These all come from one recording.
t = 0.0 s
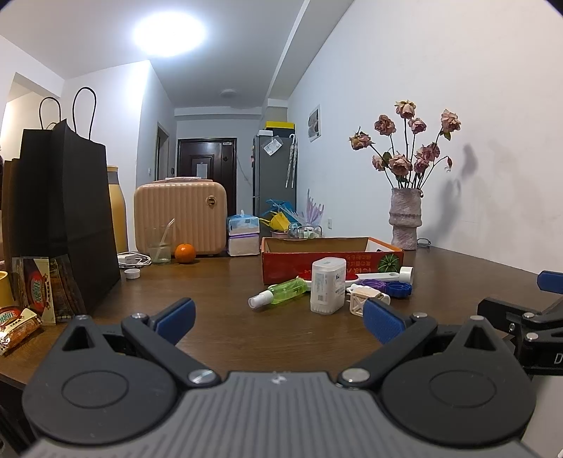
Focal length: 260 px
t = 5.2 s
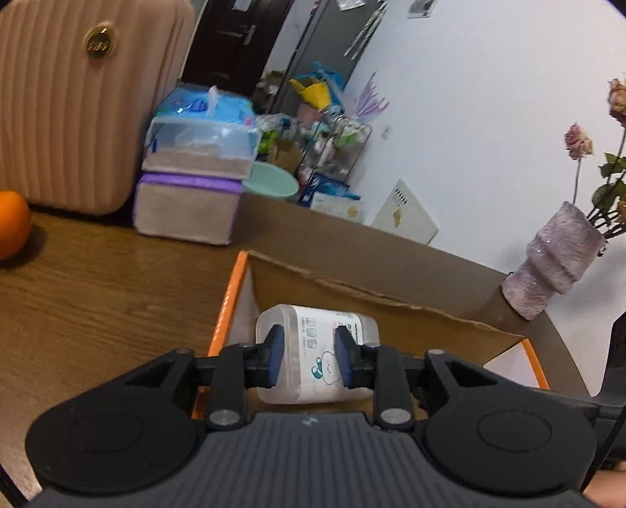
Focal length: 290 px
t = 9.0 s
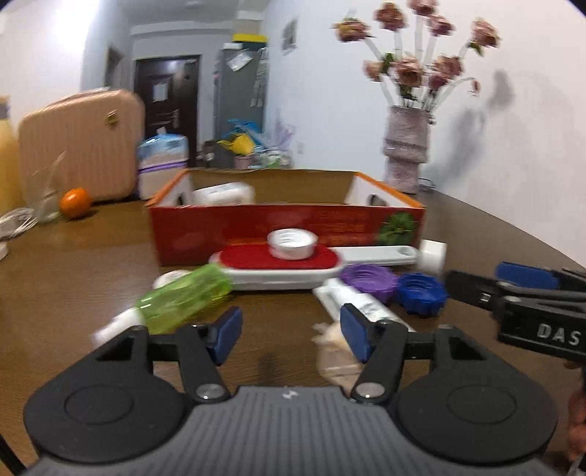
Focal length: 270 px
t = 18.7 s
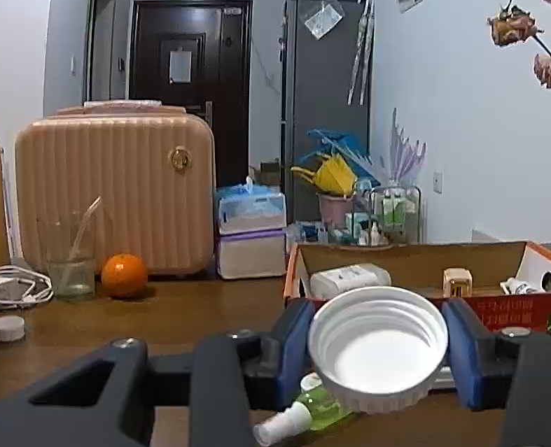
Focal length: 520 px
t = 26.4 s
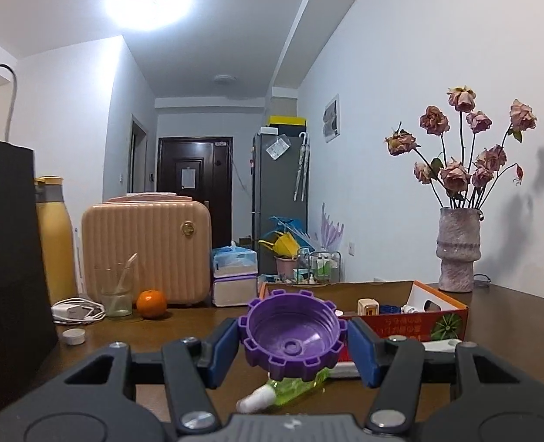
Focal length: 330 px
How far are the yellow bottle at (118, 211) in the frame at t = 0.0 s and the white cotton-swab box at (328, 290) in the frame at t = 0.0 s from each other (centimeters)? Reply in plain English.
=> Looks like 71.3 centimetres.
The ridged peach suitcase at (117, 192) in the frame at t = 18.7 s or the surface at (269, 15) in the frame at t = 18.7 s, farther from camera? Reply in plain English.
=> Probably the surface at (269, 15) in the frame at t = 18.7 s.
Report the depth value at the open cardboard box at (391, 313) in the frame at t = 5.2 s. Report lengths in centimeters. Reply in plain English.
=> Around 23.1 centimetres.
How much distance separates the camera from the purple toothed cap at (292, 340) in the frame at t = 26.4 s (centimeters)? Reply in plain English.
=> It's about 14.8 centimetres away.
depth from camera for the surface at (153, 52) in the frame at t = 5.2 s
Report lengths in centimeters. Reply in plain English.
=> Maybe 15.7 centimetres.
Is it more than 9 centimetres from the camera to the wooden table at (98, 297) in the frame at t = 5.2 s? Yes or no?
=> Yes.
